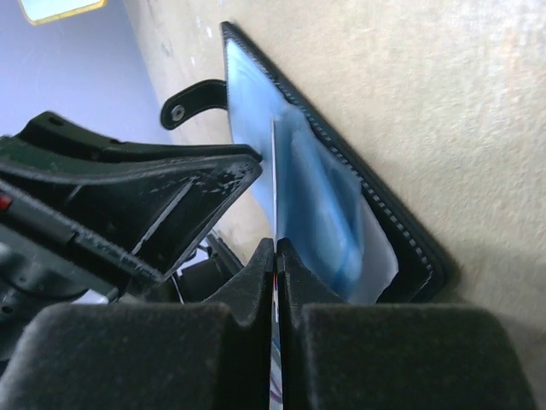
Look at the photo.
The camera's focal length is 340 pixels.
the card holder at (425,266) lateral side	Right.
